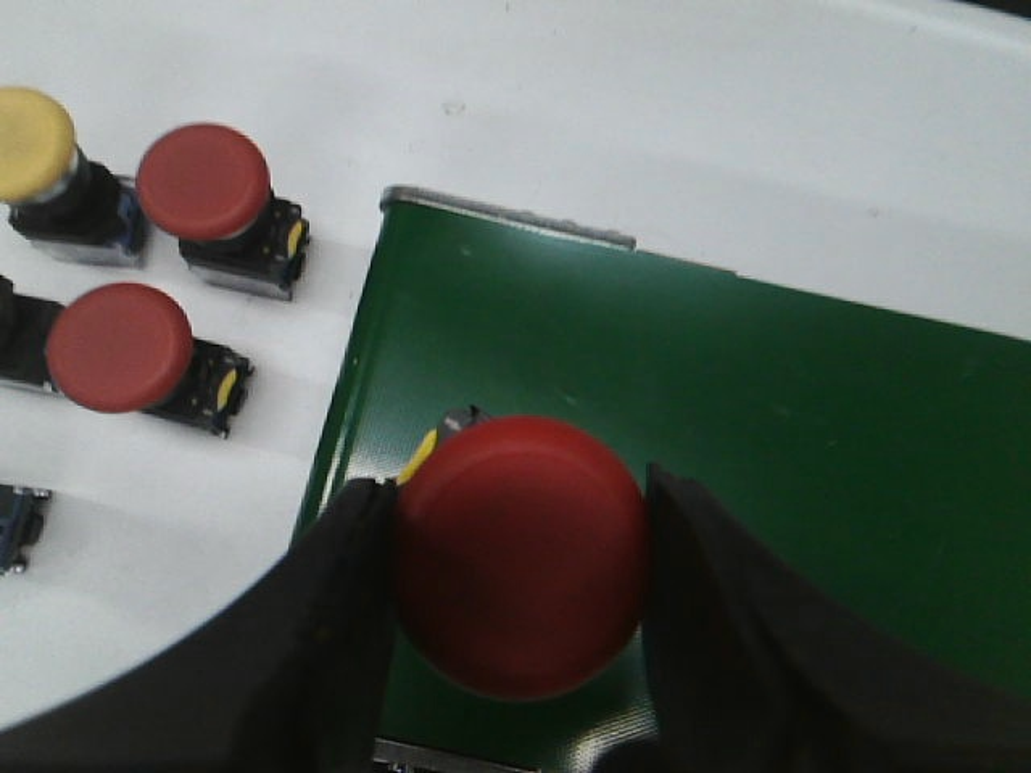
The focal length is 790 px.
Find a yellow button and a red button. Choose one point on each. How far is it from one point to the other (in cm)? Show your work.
Yellow button: at (37, 132), depth ≈ 23.4 cm
Red button: at (120, 345), depth ≈ 22.0 cm
Offset in the image plane ≈ 7.0 cm
Depth offset = 23.4 - 22.0 = 1.4 cm
Straight-line distance = sqrt(offset in the image plane^2 + depth offset^2) = sqrt(7.0^2 + 1.4^2) = 7.1 cm
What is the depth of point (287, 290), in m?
0.289
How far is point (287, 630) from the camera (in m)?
0.076
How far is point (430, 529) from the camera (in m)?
0.112
